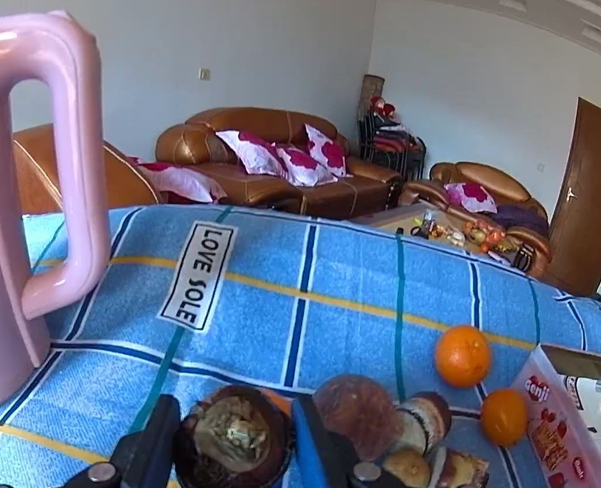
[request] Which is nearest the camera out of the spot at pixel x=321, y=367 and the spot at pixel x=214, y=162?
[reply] The spot at pixel x=321, y=367.
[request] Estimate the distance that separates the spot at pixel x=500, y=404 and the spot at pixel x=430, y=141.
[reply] 4.34 metres.
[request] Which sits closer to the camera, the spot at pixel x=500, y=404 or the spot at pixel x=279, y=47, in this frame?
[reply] The spot at pixel x=500, y=404.
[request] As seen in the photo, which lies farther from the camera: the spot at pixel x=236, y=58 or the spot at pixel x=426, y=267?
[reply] The spot at pixel x=236, y=58.
